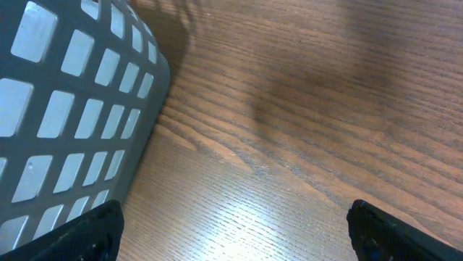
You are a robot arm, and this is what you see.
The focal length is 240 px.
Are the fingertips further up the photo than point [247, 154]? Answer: No.
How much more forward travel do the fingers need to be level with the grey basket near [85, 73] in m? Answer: 0.053 m.
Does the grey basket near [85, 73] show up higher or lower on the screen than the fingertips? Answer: Higher.
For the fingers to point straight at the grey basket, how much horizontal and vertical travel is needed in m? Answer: 0.077 m to the left; 0.045 m up.
